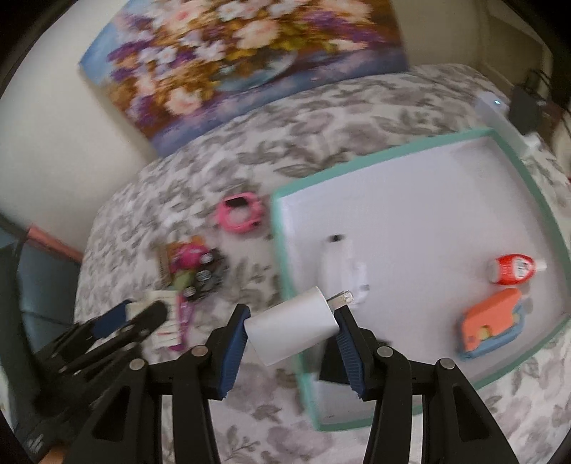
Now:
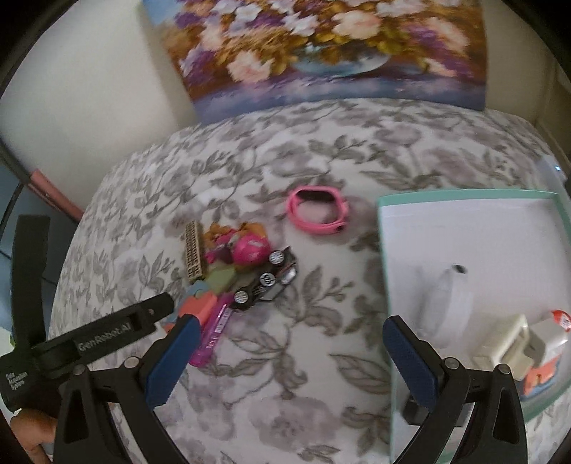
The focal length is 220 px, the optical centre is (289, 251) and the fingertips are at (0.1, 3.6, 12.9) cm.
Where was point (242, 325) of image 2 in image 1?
[200, 313]
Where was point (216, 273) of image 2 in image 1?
[178, 279]
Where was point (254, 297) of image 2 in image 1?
[199, 290]
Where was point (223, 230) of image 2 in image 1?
[178, 245]
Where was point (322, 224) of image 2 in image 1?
[240, 224]
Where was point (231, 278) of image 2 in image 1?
[187, 280]
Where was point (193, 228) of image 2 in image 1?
[163, 248]
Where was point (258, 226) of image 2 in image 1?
[197, 237]
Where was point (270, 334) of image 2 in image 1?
[217, 317]
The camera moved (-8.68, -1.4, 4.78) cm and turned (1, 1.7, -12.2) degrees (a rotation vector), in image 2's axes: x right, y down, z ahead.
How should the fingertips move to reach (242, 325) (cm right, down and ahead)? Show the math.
Match in image 1: (200, 313)
Lens distortion: too large to triangulate
Depth by eye ≈ 19.4 cm
Right of the camera ≈ -4.4 cm
Down from the camera ≈ 6.9 cm
Offset = (right, down, depth) − fingertips = (-4.4, 6.9, 19.4) − (0.1, 3.6, 12.9) = (-4.5, 3.3, 6.5) cm
Between the fingers? no
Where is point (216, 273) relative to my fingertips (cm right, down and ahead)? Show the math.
Match in image 1: (178, 279)
Lens distortion: too large to triangulate
Depth by eye ≈ 21.2 cm
Right of the camera ≈ -7.4 cm
Down from the camera ≈ 2.3 cm
Offset = (right, down, depth) − fingertips = (-7.4, 2.3, 21.2) − (0.1, 3.6, 12.9) = (-7.5, -1.3, 8.3) cm
Between the fingers? no
